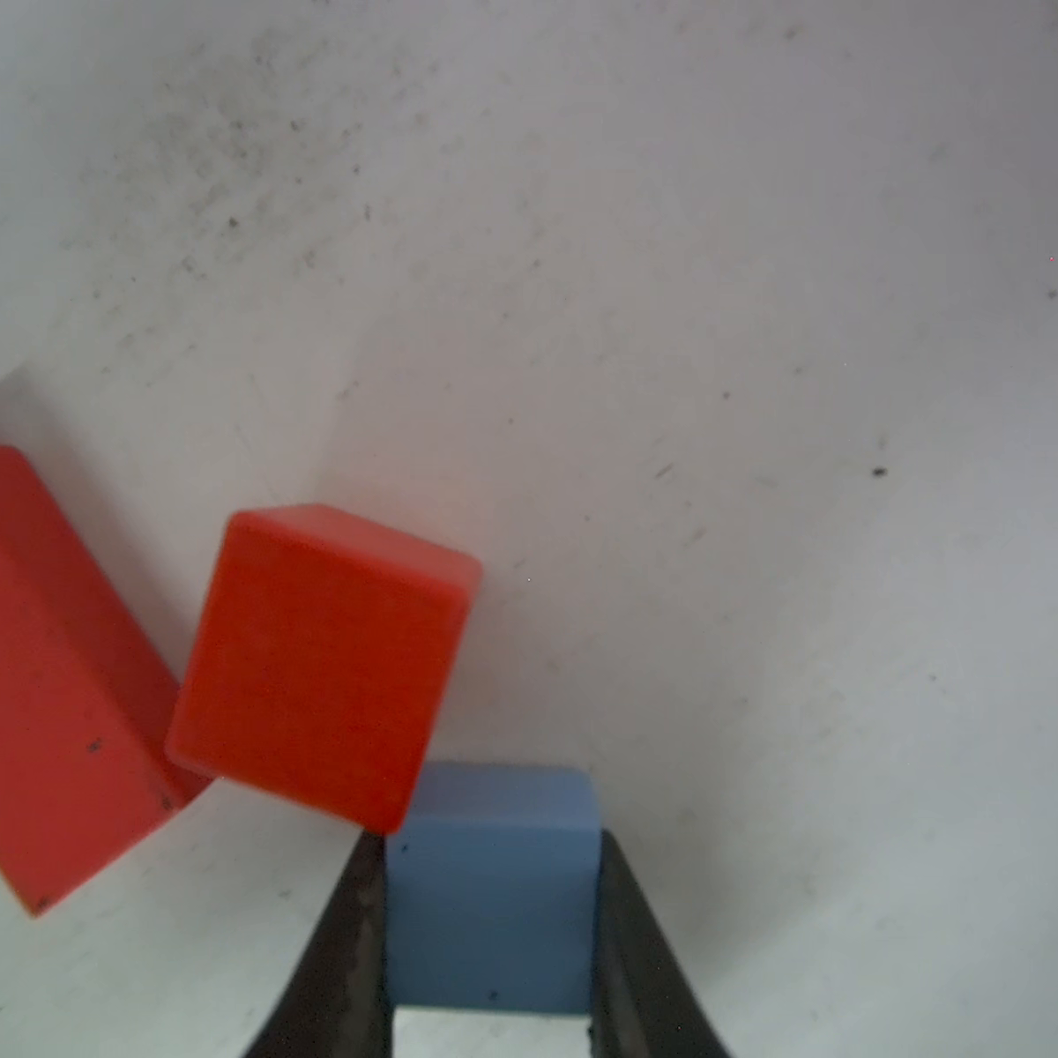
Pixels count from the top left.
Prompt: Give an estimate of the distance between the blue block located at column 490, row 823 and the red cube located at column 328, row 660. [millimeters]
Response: 30 millimeters

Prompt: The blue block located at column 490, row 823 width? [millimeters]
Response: 28 millimeters

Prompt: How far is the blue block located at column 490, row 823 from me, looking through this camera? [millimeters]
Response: 80 millimeters

